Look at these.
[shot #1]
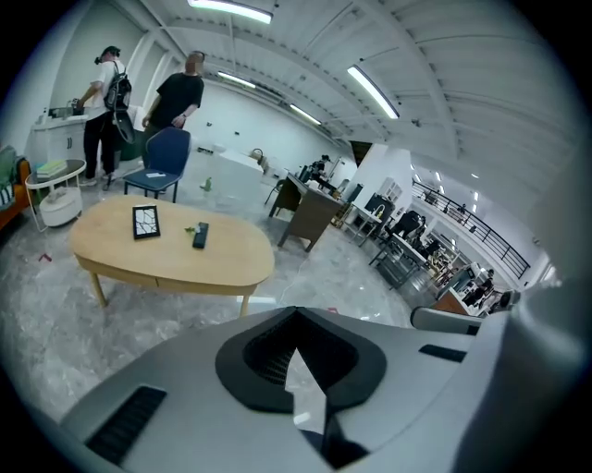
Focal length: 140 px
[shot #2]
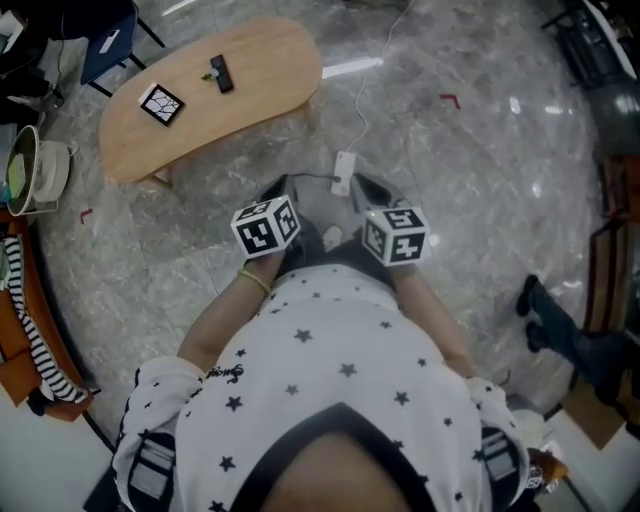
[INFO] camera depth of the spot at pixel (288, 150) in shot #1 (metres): 4.94
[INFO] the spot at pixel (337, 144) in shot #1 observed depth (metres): 5.04
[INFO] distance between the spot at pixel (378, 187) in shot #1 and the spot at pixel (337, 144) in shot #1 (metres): 3.19
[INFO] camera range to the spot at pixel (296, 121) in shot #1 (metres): 4.37
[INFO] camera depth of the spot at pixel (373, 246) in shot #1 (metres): 2.91
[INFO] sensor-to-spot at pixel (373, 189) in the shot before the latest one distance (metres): 3.21
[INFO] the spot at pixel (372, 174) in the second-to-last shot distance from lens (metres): 3.09
